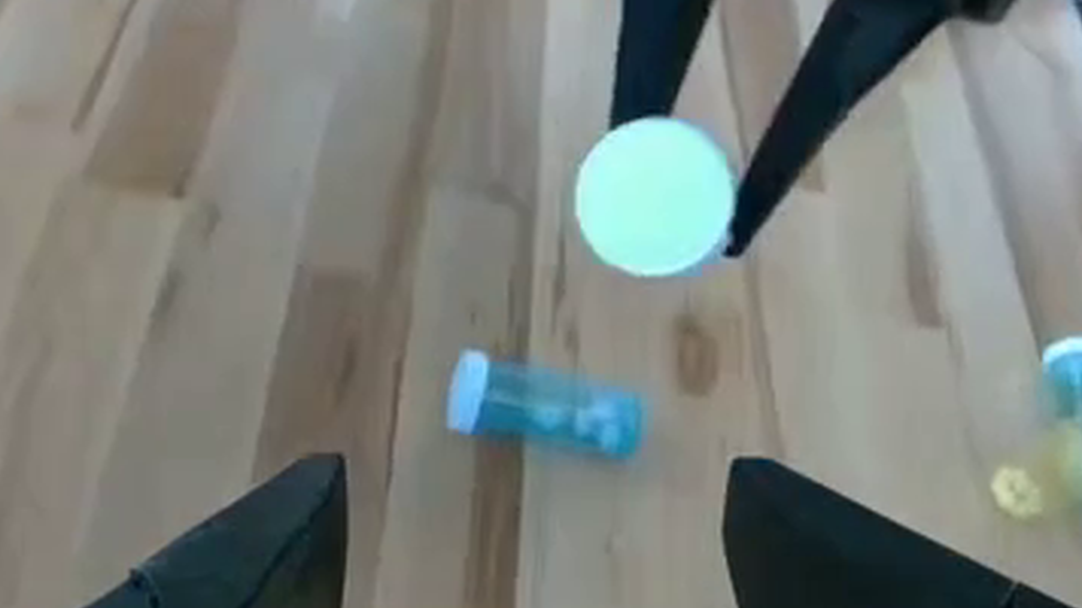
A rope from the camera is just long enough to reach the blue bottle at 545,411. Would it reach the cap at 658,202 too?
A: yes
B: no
A

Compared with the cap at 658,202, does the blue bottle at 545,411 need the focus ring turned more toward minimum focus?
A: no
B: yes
A

